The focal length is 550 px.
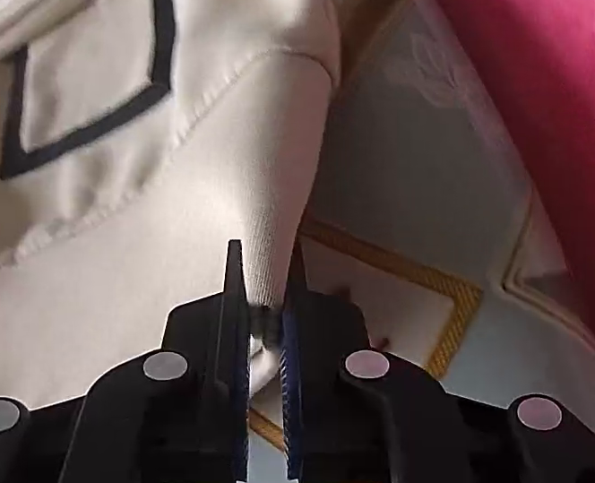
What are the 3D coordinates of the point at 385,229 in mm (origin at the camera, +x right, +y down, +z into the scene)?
(26, -3, 165)

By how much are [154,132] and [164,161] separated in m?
0.020

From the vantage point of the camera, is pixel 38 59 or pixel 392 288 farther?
pixel 38 59

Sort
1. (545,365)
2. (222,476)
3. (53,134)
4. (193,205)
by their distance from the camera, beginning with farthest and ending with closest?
(53,134) > (193,205) > (545,365) > (222,476)

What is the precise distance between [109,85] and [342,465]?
223 mm

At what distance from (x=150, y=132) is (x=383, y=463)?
6.93 inches

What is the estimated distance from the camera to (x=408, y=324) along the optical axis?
0.497ft

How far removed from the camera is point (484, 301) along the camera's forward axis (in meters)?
0.147

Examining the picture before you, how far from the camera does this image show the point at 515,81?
180 millimetres

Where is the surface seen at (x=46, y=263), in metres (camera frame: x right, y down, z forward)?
(-0.102, 0.013, 0.211)

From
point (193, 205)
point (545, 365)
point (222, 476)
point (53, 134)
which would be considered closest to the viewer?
point (222, 476)

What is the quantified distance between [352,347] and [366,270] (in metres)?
0.073

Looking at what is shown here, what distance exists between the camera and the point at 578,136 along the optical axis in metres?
0.160

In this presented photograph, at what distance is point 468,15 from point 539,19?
3.2 cm

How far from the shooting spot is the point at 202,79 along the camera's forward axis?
19.6 cm

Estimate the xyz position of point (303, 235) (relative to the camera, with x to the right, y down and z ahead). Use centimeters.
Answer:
(0.2, -0.2, 17.2)

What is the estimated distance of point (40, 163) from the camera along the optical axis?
9.45 inches

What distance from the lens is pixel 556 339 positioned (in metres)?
0.138

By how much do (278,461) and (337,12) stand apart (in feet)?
0.531

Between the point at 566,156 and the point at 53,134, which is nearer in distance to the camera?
the point at 566,156

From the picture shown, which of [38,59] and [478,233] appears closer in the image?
[478,233]

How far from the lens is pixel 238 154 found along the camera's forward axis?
157 mm

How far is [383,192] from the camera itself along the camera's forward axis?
0.171 m
